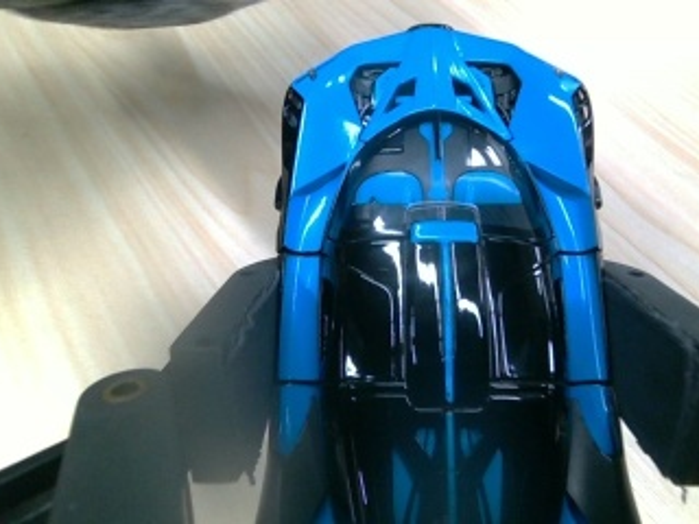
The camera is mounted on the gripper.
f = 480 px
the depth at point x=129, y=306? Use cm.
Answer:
That's 20 cm.
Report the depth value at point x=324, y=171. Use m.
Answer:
Its depth is about 0.09 m.
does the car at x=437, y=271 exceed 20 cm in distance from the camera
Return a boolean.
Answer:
false
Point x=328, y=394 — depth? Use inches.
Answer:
About 3 in.
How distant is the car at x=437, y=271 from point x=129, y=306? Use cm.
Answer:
Somewhere around 16 cm.
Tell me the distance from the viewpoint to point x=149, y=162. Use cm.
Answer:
Around 23 cm.
